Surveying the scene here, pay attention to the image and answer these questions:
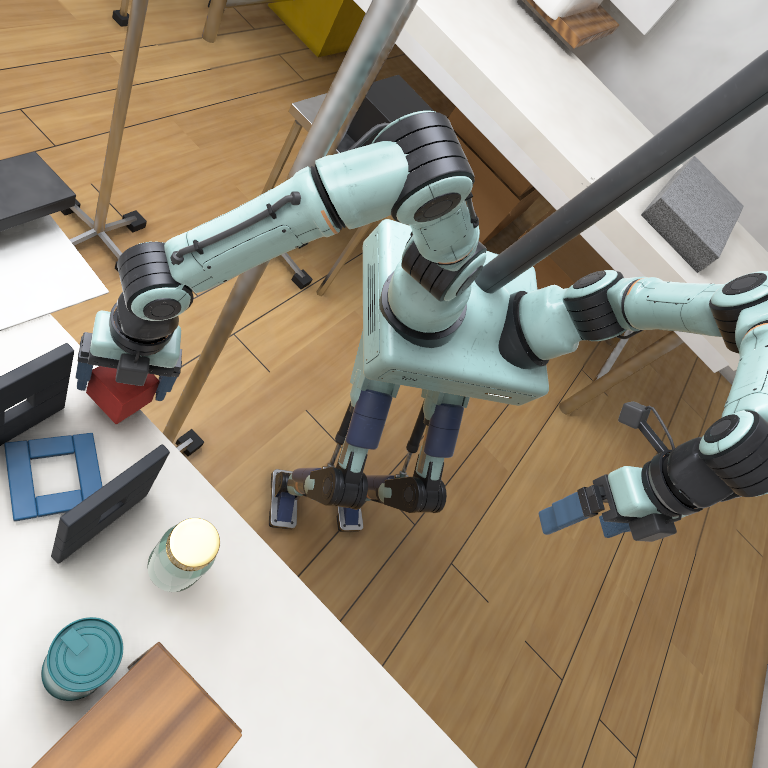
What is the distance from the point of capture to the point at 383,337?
1.049 meters

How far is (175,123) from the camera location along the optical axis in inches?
84.45

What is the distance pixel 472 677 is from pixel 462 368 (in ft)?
3.356

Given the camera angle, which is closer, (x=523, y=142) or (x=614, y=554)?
(x=523, y=142)

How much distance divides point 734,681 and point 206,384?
210.4cm

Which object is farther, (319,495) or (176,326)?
(319,495)

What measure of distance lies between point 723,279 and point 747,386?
1.603m

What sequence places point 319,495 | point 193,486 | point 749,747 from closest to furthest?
1. point 193,486
2. point 319,495
3. point 749,747

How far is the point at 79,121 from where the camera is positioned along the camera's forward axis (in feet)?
6.368

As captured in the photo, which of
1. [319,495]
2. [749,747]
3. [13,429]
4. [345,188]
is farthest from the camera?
[749,747]

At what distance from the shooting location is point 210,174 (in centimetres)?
210.8

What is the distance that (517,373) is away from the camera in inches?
45.90

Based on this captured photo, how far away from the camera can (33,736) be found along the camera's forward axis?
24.63 inches

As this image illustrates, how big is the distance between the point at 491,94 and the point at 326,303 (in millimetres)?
851

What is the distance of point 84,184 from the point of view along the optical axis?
1834mm

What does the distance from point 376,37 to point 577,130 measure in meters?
1.645

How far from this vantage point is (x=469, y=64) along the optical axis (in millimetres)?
1885

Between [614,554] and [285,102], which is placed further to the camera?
[285,102]

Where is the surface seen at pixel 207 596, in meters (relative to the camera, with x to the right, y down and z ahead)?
(-0.227, 0.273, 0.773)

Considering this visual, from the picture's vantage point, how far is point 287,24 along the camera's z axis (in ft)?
9.160

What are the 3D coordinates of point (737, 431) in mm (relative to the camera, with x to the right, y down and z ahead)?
(329, 44, 560)

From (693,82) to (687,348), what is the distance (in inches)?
50.19

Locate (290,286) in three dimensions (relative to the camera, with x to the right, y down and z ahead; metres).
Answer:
(-0.317, -0.330, 2.038)
